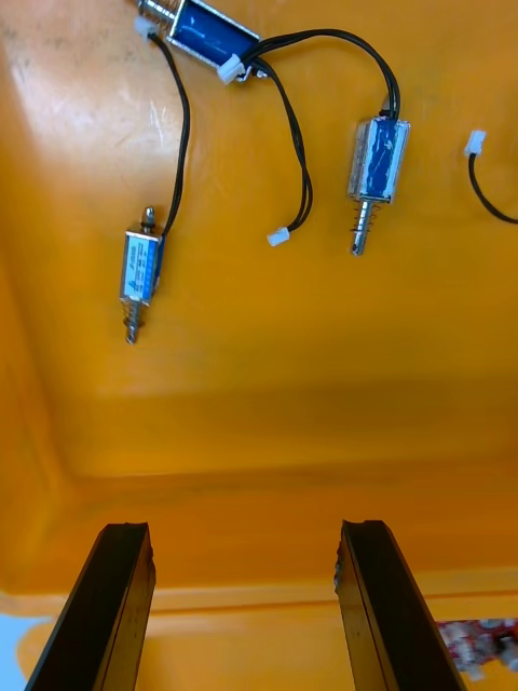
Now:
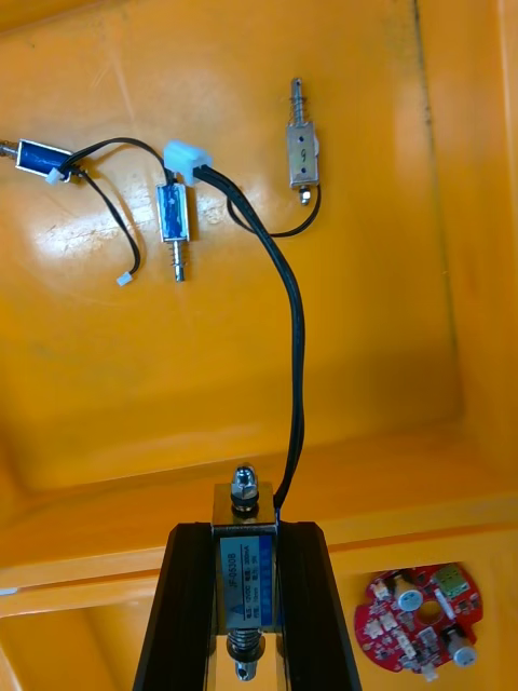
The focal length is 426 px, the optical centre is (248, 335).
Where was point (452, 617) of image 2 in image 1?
[508, 625]
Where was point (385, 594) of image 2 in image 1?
hidden
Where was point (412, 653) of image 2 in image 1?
[470, 658]
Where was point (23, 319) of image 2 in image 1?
[115, 265]
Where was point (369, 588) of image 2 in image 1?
hidden
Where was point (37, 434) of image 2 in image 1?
[102, 412]
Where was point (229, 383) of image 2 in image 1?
[364, 382]
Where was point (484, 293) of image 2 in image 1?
out of view
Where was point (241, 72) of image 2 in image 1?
out of view
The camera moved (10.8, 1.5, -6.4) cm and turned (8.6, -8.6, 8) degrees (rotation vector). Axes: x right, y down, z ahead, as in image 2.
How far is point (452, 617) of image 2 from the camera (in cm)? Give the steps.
Same point in image 1: (508, 625)
Lens distortion: small
Corrected for the turn = (508, 625) rotated by (-8.6, 8.6, -8) degrees = (705, 722)
Parallax in x = 705 - 452 = 253 px
Pixels from centre = 705 - 248 = 457 px
Depth = (focal length × move right - pixels from centre × move ahead) / parallax = (426 × 10.8 - 457 × (-6.4)) / 253 = (4600.8 - (-2924.8)) / 253 = 7525.6 / 253 = 29.7 cm
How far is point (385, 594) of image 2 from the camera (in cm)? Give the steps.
Same point in image 1: hidden, so can't triangulate
Depth by eye ≈ 27.6 cm
